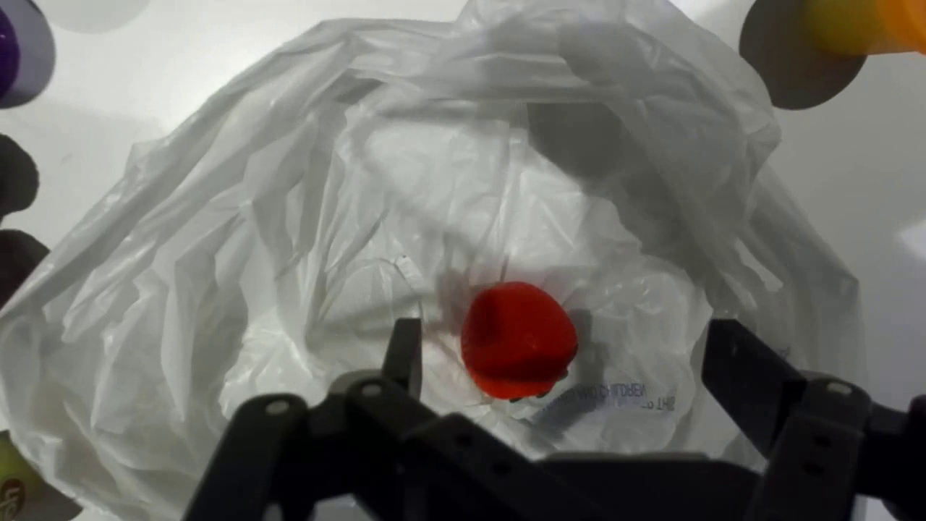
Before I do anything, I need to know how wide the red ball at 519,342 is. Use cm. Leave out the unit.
4.5

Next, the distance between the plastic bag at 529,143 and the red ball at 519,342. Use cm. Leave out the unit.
7.9

